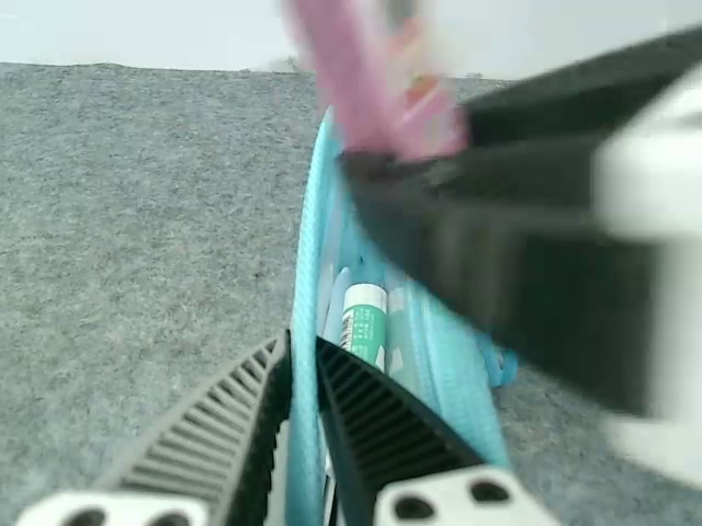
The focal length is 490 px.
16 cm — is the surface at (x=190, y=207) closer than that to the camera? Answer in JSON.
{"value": false}
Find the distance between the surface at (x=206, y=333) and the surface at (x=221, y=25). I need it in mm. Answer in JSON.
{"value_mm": 409}
